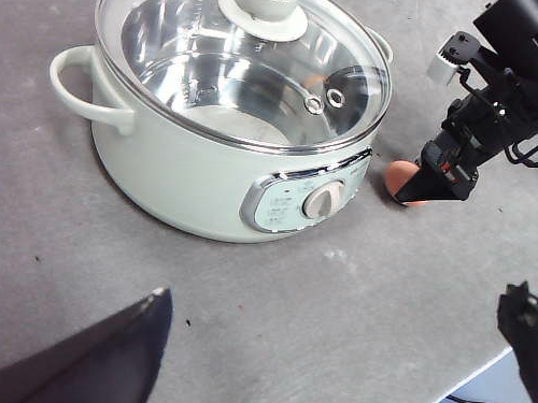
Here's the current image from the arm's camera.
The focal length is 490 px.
### how far left-right is the egg at 400,171 relative to the hand
Right by 6.8 cm.

### sideways move needed to align with the lid at 322,80?
Left by 1.6 cm.

### Say the depth of the egg at 400,171.
52.6 cm.

### In the tool frame, what's the up/down move from the current aim to the lid at 322,80?
Up by 1.8 cm.

### How far should the end effector advance along its axis to be level with the pot side handle at 80,56?
25.5 cm.

